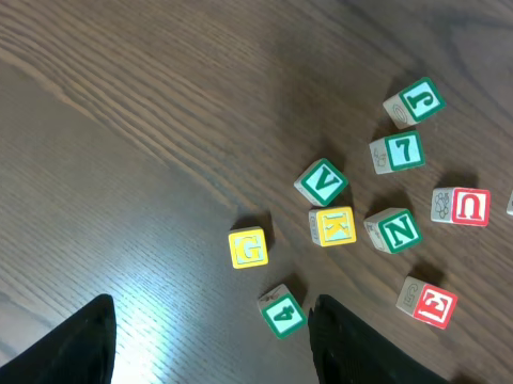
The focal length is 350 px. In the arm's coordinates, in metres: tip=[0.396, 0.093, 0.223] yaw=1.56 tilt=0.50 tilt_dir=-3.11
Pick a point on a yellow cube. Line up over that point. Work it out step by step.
Yellow cube: at (248, 256)
Spot straight below the gripper: (213, 240)
Error right in the image ≈ 0.029 m
Error up in the image ≈ -0.011 m
Image right, in the arm's axes = (cos(yaw), sin(yaw)) = (cos(1.56), sin(1.56)) = (0.011, 1.000)
Image up, in the arm's axes = (-sin(yaw), cos(yaw)) = (-1.000, 0.011)
Move = error right × image right + error up × image up = 0.029 × (0.011, 1.000) + (-0.011) × (-1.000, 0.011) = (0.011, 0.029) m
New position = tip + move = (0.396, 0.093) + (0.011, 0.029) = (0.407, 0.122) m
Distance to move = √(0.011² + 0.029²) = 0.031 m
Lined up already (within 0.02 m)? 0.031 ≥ 0.02, so no
